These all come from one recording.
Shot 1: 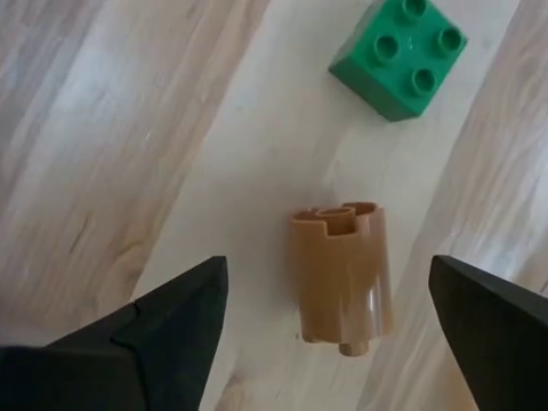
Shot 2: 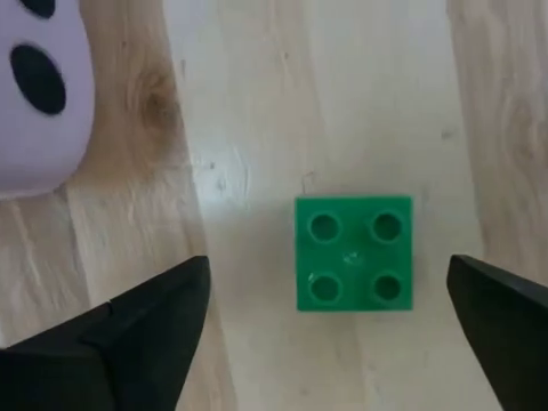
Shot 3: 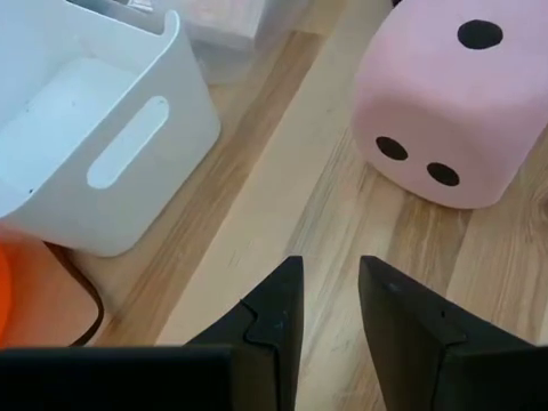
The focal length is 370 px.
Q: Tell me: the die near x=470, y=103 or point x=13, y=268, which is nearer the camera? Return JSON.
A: {"value": "die near x=470, y=103"}
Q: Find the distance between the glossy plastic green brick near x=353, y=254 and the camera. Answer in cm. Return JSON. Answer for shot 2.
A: {"value_cm": 9.6}
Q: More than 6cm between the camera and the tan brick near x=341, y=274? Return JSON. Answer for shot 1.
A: {"value": true}
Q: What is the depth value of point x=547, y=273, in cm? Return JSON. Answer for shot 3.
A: {"value_cm": 17.0}
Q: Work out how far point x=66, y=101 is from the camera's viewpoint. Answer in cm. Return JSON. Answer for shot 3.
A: {"value_cm": 31.3}
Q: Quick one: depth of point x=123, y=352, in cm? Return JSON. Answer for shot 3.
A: {"value_cm": 3.6}
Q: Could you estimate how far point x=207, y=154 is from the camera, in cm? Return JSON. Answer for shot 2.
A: {"value_cm": 12.2}
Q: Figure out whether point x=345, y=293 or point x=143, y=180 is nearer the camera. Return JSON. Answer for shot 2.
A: {"value": "point x=345, y=293"}
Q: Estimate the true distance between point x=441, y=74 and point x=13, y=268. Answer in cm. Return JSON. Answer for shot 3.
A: {"value_cm": 27.8}
